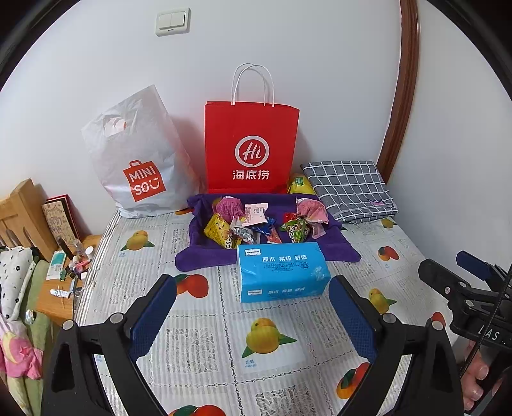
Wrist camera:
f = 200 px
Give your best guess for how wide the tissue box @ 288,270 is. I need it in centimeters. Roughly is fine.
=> 10 cm
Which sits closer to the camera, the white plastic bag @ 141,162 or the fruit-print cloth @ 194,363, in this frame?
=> The fruit-print cloth
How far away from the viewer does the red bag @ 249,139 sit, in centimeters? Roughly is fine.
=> 43 cm
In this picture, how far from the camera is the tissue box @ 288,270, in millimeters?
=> 305 mm
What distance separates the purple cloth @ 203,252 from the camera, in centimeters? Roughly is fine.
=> 35 cm
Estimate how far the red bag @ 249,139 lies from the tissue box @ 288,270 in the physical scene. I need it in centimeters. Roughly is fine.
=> 31 cm
